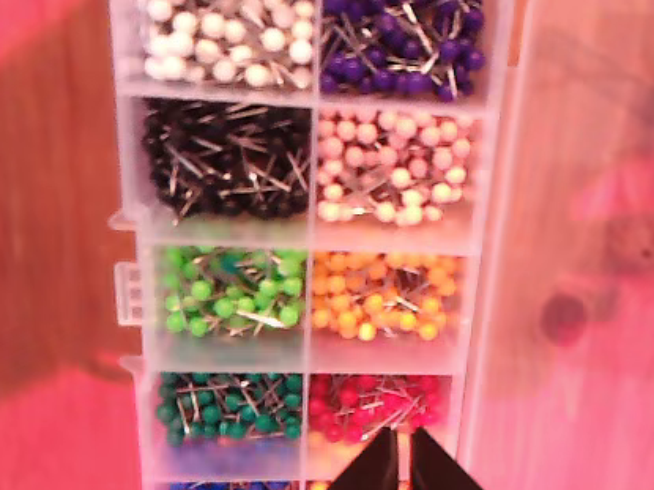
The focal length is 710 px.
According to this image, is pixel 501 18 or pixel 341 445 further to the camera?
pixel 341 445

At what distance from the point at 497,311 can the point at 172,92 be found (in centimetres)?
8.0

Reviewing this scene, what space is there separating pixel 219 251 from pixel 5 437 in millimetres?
68

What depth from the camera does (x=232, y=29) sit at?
0.127 m

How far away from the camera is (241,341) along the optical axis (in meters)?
0.143

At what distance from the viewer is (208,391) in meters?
0.149

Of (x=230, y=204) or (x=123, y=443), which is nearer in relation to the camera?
(x=230, y=204)

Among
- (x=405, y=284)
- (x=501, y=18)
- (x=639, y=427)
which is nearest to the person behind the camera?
(x=501, y=18)

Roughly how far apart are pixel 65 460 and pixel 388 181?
0.315 ft

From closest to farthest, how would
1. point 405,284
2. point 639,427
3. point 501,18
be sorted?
point 501,18 → point 405,284 → point 639,427

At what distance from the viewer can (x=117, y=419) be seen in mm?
160

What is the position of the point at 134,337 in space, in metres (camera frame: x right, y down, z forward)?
(-0.041, 0.020, 0.155)

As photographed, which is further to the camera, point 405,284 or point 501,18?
point 405,284

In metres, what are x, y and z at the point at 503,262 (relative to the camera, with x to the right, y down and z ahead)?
(0.038, 0.004, 0.150)

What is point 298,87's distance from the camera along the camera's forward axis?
13.2 centimetres

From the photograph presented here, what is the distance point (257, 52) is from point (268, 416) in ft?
0.239

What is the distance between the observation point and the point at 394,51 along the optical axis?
130 millimetres

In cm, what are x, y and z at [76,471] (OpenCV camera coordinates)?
(-5.6, 5.1, 16.4)

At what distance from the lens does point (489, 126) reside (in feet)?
0.429

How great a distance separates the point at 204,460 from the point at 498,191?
0.262ft

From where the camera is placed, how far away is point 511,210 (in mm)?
147

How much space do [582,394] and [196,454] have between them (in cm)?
8.8

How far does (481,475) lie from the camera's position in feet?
0.550
